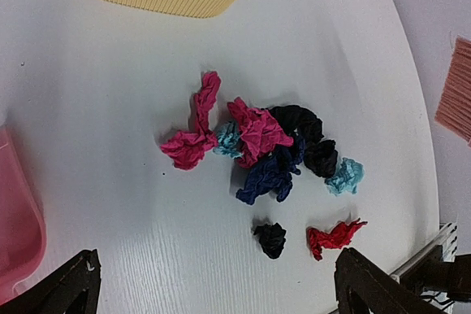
Seen from the camera, does reaching the dustpan located at x=4, y=220 from its left put the hand between the brush located at x=451, y=112 and the dustpan located at x=4, y=220?
=> no
If the robot shifts sideways to the camera's left, does it go toward or away from the brush located at x=451, y=112?
=> away from
With a gradient filter shading the lower part of the frame, which of the brush located at x=451, y=112 or the dustpan located at x=4, y=220 receives heavier shading?
=> the dustpan
